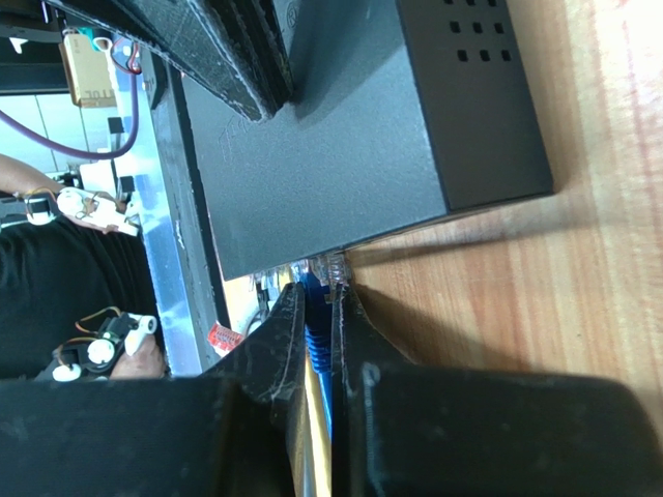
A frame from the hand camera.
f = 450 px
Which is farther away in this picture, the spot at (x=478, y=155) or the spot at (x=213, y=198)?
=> The spot at (x=213, y=198).
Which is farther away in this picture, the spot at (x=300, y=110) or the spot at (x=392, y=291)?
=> The spot at (x=392, y=291).
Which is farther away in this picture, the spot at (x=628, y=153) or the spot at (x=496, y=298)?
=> The spot at (x=496, y=298).
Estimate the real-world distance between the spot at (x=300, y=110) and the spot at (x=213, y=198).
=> 0.093m.
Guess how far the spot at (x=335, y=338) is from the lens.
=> 0.101m.
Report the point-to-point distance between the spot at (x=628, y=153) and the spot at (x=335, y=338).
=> 0.065m.
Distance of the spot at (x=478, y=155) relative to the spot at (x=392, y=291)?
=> 0.065m.
